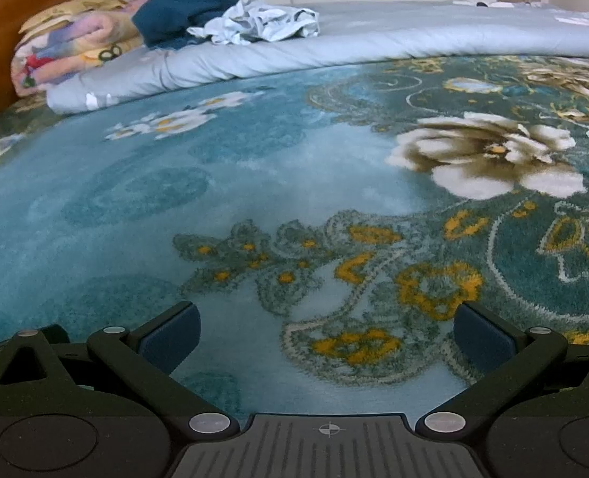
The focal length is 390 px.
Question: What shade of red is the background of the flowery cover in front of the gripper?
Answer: It's not red; it's teal-blue.

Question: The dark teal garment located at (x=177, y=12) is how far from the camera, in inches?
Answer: Roughly 28.2 inches

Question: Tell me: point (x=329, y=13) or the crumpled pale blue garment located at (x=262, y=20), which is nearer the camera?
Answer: The crumpled pale blue garment located at (x=262, y=20)

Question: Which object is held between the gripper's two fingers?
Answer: Nothing; the gripper is empty.

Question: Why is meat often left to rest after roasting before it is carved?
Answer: Resting helps the meat keep more of its juices when it is cut.

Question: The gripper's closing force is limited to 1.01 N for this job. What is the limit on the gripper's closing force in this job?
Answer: The closing force is limited to 1.01 N.

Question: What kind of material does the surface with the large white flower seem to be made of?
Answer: Soft, plush fabric

